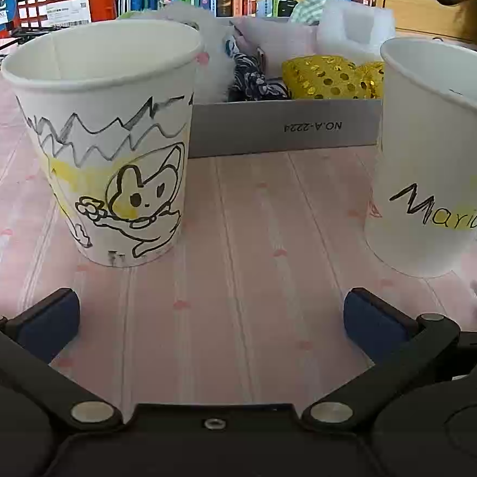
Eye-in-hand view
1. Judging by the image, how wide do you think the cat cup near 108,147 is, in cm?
6.0 cm
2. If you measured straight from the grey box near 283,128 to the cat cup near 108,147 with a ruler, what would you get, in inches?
5.0 in
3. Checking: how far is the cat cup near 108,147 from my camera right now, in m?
0.131 m
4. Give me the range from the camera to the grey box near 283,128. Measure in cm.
23.0 cm
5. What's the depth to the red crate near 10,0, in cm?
44.8 cm
